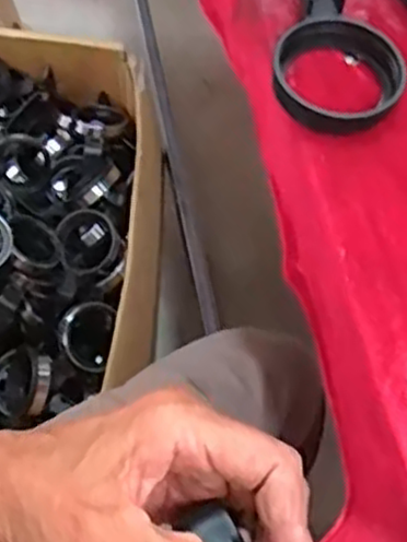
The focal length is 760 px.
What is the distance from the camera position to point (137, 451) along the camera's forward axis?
0.927ft

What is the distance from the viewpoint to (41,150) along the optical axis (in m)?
0.878

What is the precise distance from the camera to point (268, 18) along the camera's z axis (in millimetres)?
452

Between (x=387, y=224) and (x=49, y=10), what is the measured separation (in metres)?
1.181

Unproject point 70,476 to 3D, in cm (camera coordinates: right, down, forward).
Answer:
(-4.8, 7.4, 27.9)

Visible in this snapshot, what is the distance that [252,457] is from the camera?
283 mm

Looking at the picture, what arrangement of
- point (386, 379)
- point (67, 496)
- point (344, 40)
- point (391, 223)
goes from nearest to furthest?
point (67, 496) → point (386, 379) → point (391, 223) → point (344, 40)

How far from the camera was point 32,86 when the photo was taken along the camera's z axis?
940 millimetres

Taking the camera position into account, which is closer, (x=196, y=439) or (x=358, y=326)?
(x=196, y=439)

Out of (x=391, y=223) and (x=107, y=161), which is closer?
(x=391, y=223)

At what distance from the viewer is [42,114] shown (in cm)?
94.8

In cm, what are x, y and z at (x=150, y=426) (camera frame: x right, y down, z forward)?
(-2.0, 5.7, 28.3)

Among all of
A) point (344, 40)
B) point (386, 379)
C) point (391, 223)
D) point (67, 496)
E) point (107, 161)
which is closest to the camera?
point (67, 496)

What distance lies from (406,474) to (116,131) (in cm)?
65.4

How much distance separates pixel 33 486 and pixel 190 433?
60mm

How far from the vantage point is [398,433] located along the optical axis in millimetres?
355

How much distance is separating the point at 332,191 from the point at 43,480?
213 millimetres

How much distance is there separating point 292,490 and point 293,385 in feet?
1.047

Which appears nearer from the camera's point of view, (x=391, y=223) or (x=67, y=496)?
(x=67, y=496)

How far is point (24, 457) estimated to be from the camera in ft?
0.946

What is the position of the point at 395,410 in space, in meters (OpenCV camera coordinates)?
(0.087, 0.063, 0.359)

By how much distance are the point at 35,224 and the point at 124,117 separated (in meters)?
0.191

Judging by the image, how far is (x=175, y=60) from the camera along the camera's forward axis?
135.5 centimetres
